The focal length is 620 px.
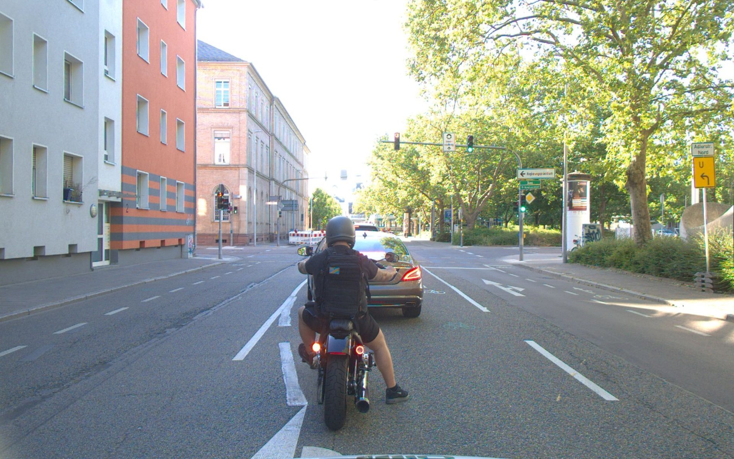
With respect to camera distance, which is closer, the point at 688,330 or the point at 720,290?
the point at 688,330

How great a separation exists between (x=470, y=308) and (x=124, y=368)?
272 inches

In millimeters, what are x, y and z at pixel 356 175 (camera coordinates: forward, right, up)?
(51798, -1430, 4007)

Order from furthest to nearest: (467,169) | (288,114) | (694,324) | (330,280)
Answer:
(288,114), (467,169), (694,324), (330,280)

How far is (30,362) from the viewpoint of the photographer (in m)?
7.24

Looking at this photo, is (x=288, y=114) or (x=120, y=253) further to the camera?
(x=288, y=114)

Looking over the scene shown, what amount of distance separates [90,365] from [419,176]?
63941 millimetres

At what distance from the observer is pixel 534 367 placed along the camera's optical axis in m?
7.05

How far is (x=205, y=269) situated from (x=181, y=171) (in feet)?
23.0

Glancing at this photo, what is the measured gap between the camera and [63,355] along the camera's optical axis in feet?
25.0

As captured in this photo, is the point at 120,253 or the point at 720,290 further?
the point at 120,253

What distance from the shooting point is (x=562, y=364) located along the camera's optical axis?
7.09 meters

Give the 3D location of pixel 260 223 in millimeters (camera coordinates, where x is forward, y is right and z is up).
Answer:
(54955, -9993, 141)

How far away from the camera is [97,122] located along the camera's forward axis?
19645 mm

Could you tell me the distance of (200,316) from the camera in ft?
36.1

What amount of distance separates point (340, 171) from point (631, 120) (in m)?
33.2

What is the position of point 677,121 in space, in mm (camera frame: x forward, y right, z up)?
(20815, 10276, 3364)

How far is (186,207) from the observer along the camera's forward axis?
97.5 feet

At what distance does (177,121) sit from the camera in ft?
92.8

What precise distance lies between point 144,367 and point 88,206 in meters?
13.6

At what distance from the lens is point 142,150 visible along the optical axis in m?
23.7

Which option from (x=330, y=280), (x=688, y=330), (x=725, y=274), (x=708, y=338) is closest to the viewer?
(x=330, y=280)

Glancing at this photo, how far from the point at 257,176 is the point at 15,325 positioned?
43677 mm
